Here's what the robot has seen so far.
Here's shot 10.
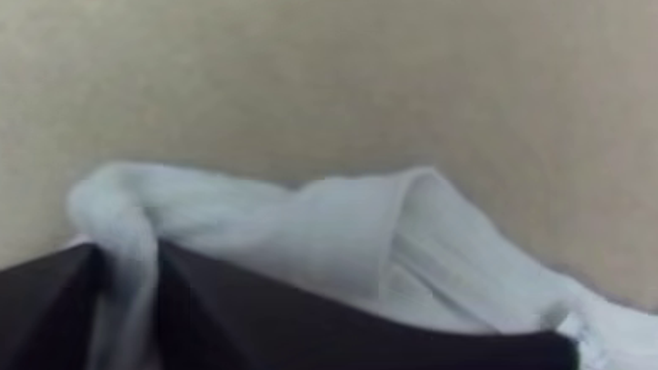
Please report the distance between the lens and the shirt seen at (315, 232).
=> roughly 126 millimeters
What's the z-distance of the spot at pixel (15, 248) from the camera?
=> roughly 115 millimeters
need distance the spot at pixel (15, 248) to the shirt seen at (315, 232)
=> roughly 66 millimeters
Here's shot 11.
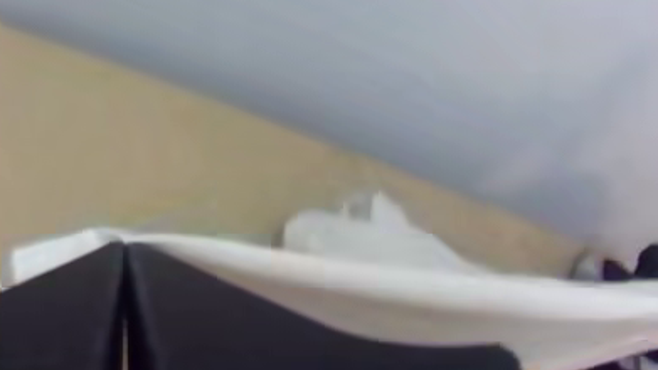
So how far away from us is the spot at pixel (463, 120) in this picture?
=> roughly 666 millimeters
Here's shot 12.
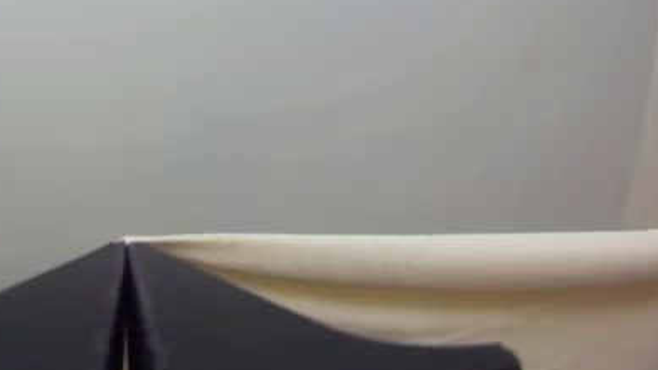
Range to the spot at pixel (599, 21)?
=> roughly 689 millimeters
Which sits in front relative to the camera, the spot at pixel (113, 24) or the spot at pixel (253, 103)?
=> the spot at pixel (113, 24)
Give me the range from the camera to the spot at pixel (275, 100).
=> roughly 511 millimeters
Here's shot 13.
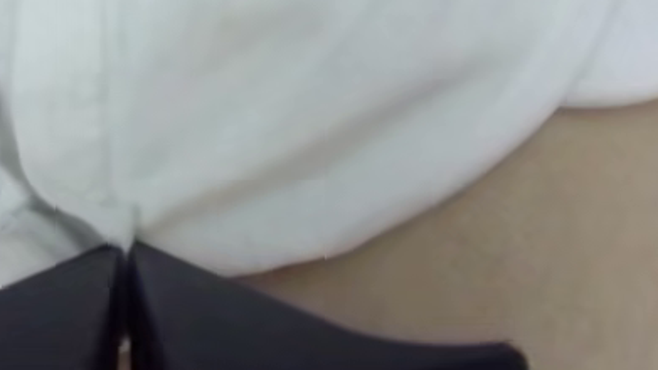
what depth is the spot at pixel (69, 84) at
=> roughly 118 millimeters
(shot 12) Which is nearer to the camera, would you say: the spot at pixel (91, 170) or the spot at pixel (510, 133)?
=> the spot at pixel (91, 170)
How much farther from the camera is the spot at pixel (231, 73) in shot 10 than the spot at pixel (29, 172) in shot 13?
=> 20 millimeters
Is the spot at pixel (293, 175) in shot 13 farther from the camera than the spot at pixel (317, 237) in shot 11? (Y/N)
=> N
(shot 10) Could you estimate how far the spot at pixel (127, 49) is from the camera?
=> roughly 125 millimeters
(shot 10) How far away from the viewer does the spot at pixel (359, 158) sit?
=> roughly 141 millimeters
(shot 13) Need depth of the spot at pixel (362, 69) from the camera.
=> roughly 147 millimeters
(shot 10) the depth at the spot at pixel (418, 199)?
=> roughly 142 millimeters
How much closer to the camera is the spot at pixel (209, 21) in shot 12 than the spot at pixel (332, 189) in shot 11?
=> 116 millimeters
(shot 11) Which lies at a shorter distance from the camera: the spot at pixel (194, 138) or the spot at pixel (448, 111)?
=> the spot at pixel (194, 138)
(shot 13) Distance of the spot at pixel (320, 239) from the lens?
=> roughly 141 millimeters
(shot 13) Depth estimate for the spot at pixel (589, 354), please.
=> roughly 176 millimeters
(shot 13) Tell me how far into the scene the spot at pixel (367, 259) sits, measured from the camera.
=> roughly 147 millimeters
